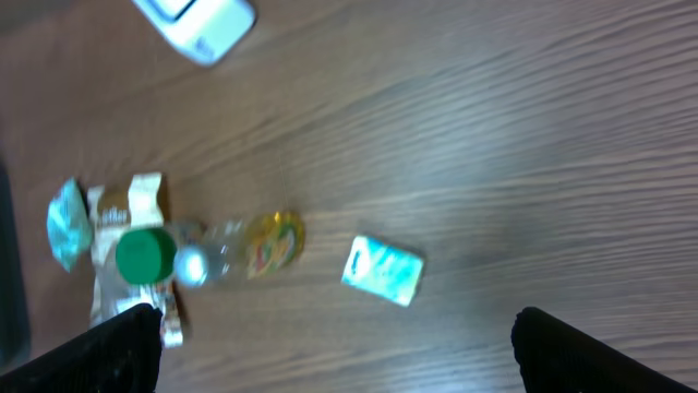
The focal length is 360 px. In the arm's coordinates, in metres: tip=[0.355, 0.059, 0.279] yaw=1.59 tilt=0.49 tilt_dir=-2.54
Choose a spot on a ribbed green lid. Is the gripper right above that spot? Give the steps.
Ribbed green lid: at (146, 247)
Going straight down, the gripper lands at: (425, 223)
Error right in the picture ~ -0.287 m
Error up in the picture ~ -0.029 m
Picture right, in the arm's axes = (cos(yaw), sin(yaw)) = (cos(1.59), sin(1.59)) = (-0.019, 1.000)
Picture up, in the arm's axes = (-sin(yaw), cos(yaw)) = (-1.000, -0.019)
Move = error right * picture right + error up * picture up = -0.287 * (-0.019, 1.000) + (-0.029) * (-1.000, -0.019) = (0.034, -0.286) m
New position = tip + move = (0.355, 0.059) + (0.034, -0.286) = (0.389, -0.227) m
Length of the move = sqrt(0.034**2 + (-0.286)**2) = 0.288 m
Lined up (within 0.02 m)? 0.288 >= 0.02, so no
